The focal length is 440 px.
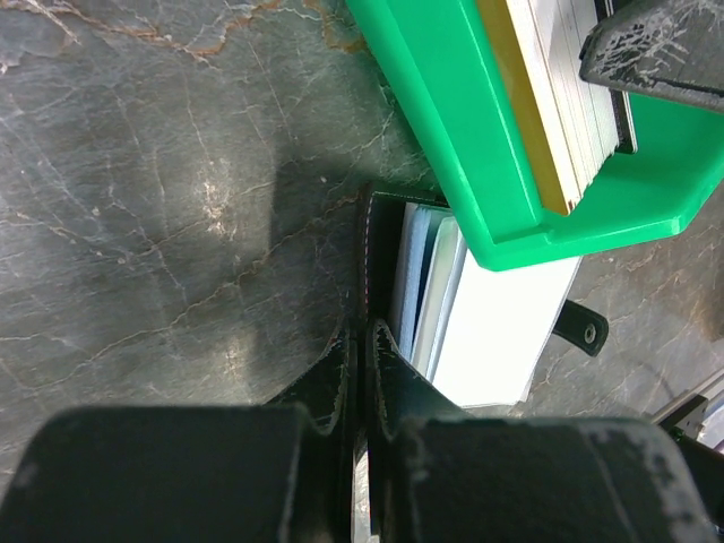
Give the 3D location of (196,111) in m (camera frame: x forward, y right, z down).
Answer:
(0.124, -0.049, -0.045)

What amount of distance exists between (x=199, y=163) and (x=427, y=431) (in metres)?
0.118

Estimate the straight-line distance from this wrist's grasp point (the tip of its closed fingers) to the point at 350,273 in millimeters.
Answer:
29

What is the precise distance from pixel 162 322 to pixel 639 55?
0.147 meters

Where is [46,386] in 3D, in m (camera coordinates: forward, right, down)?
(0.122, -0.090, 0.032)

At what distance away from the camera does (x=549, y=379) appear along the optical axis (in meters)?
0.286

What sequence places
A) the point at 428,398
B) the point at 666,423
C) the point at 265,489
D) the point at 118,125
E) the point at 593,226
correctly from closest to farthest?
the point at 265,489
the point at 428,398
the point at 118,125
the point at 593,226
the point at 666,423

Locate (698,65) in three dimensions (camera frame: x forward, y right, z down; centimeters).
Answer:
(10.1, 7.6, -4.8)

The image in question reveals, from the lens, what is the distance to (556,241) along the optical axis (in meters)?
0.140

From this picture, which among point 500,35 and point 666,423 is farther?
point 666,423

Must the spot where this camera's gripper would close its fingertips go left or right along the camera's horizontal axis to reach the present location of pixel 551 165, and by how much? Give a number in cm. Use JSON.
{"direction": "right", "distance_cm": 5.7}

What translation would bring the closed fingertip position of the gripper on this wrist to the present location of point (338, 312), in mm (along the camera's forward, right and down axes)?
(24, -10, -4)

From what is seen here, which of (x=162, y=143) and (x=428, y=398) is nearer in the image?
(x=428, y=398)

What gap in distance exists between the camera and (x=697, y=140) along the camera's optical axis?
0.157 metres

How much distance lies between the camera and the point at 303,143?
0.476ft

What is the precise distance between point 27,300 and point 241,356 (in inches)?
2.51

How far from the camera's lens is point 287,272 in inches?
6.11

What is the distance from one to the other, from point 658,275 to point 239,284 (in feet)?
1.093

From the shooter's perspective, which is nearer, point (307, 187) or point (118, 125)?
point (118, 125)

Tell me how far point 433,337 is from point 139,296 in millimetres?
98

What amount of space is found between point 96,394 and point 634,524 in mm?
142

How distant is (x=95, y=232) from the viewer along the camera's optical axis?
11.8 cm

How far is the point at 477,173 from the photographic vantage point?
13.4cm

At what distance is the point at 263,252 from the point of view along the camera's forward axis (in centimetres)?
14.8

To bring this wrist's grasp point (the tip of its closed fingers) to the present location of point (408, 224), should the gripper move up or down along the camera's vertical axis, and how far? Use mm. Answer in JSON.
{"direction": "up", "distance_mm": 36}

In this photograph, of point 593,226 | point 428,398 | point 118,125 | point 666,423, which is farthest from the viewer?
point 666,423

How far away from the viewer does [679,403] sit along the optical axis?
47.0 cm
